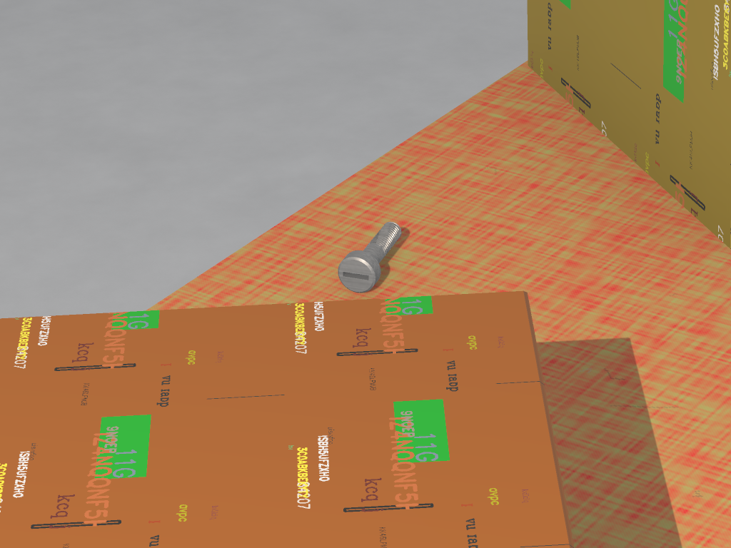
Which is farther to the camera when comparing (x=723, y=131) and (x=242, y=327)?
(x=723, y=131)

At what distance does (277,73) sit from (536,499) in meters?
1.832

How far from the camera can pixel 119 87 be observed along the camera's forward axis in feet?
7.278

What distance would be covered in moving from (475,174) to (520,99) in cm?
4.7

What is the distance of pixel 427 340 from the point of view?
46.2cm

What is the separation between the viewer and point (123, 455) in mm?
431

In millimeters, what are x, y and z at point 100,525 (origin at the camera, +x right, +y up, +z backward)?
(-43, -41, -413)

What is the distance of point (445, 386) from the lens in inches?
17.60

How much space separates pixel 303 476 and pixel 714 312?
0.618ft

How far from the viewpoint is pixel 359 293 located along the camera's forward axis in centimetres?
60.2

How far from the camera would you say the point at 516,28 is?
2.295 m

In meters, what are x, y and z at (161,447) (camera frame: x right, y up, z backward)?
(-0.034, -0.029, -0.433)

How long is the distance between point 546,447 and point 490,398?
1.8 cm

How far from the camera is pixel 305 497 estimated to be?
0.418 metres

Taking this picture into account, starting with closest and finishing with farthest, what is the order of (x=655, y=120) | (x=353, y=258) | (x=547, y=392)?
1. (x=547, y=392)
2. (x=353, y=258)
3. (x=655, y=120)

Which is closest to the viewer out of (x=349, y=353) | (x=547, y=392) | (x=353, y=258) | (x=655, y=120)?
(x=349, y=353)

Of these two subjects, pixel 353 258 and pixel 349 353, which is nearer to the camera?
pixel 349 353

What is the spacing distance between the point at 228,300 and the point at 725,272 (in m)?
0.117

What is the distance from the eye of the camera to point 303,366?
0.455 m

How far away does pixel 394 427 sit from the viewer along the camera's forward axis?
43.6 centimetres

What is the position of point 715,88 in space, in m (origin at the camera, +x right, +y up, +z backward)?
(0.082, 0.044, -0.602)

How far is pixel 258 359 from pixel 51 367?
0.037 m

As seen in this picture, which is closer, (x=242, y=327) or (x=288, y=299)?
(x=242, y=327)
